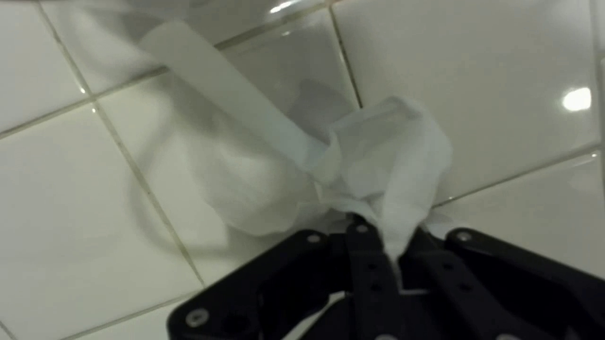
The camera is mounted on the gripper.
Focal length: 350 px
Between the pale straight bar at (227, 89) and the spot at pixel (564, 270), what's closest to the camera?
The spot at pixel (564, 270).
Checking: how far is the spot at pixel (427, 233) from my camera right now in m?
0.13 metres.
Depth of the spot at pixel (21, 186) from the viewer in m?
0.17 metres.
